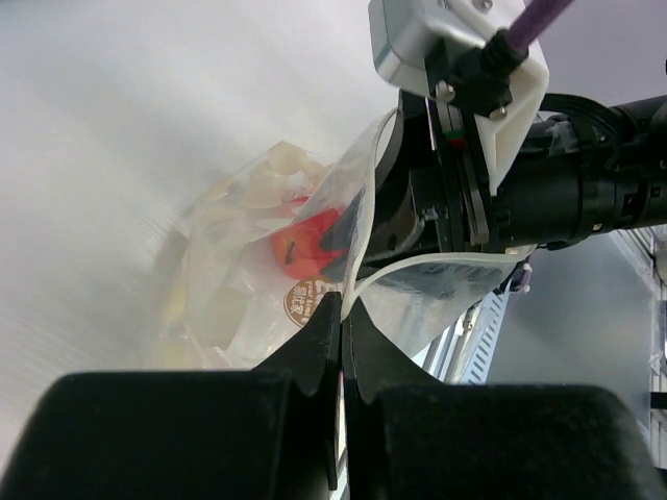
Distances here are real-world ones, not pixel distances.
The distance from pixel (560, 373) to pixel (474, 381) is 180 millimetres.
Of pixel (357, 90) and pixel (450, 88), the more distant from the viewpoint is pixel (357, 90).
The vector from pixel (267, 361) to pixel (357, 90) has a length of 410 millimetres.
Going straight from pixel (82, 329) to pixel (644, 302) covers 904 millimetres.
In terms of distance to the camera, between pixel (560, 373) and pixel (82, 329) the larger belongs to pixel (560, 373).
Along the camera's viewing axis, pixel (267, 361) is 85 millimetres out.
